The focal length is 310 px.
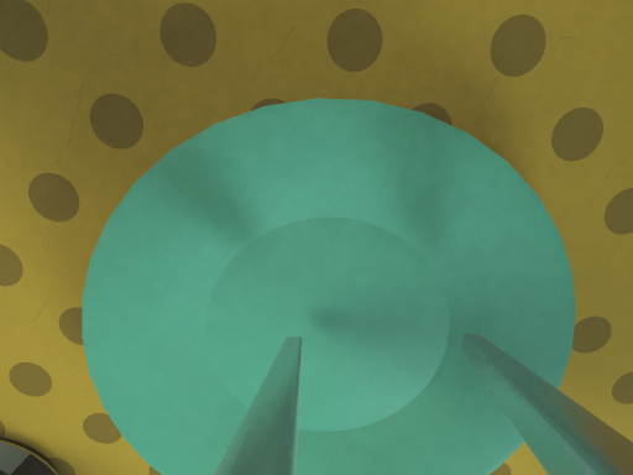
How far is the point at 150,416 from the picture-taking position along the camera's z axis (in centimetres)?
13.5

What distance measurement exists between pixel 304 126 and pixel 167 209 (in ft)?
0.186

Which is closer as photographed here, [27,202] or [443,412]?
[27,202]

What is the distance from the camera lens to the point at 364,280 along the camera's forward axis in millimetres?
132

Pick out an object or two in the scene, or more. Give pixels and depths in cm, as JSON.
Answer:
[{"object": "plate", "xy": [336, 271], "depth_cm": 13.1}]

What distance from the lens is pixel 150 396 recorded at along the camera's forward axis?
0.439ft

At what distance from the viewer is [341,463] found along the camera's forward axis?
0.501ft

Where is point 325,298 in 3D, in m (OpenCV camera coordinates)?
(0.004, 0.027, 0.134)

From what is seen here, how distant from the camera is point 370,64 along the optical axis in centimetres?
11.3

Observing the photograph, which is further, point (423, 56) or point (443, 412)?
point (443, 412)

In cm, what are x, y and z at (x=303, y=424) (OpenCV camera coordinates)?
(-0.6, 9.4, 15.3)

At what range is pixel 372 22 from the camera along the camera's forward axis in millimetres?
109

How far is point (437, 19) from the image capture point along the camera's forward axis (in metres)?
0.109

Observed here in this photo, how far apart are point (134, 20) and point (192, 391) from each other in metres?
0.151

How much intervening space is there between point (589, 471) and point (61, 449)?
223 mm

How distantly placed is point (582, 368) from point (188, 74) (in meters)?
0.220

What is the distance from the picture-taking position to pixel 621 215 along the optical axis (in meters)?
0.129
